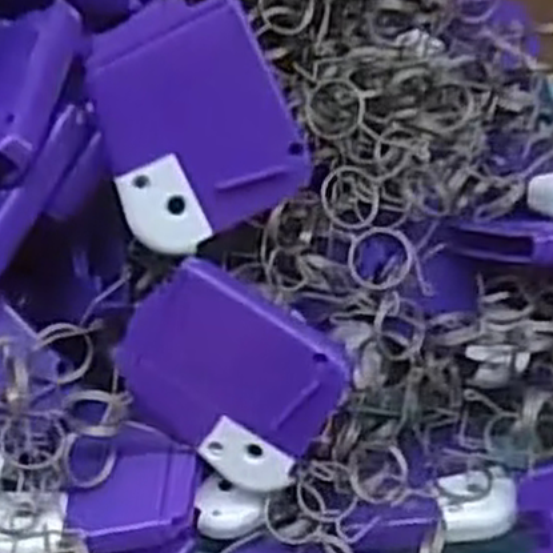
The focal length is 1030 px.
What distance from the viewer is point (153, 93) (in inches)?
11.01

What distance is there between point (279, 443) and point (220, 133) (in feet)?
0.29

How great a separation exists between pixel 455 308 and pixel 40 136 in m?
0.14

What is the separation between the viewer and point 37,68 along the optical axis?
0.28m

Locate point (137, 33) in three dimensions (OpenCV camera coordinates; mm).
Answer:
(-37, -64, 276)

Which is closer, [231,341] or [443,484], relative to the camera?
[231,341]

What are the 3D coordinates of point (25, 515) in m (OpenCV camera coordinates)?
(-0.073, 0.070, 0.297)

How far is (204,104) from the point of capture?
0.28 m

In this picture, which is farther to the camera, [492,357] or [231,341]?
[492,357]

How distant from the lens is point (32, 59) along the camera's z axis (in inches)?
11.16

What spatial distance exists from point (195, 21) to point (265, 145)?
0.125 feet

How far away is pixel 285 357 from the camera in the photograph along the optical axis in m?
0.28

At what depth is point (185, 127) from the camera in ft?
0.93

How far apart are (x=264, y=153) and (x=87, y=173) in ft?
0.17

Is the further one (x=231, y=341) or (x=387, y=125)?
(x=387, y=125)

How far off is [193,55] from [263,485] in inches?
4.87

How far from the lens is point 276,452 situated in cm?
29.6

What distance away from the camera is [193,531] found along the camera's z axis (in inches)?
12.11

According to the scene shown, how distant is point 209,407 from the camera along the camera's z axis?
29.6cm

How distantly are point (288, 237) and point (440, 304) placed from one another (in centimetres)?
5.6

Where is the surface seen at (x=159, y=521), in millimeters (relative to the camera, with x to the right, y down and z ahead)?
(-34, 70, 292)
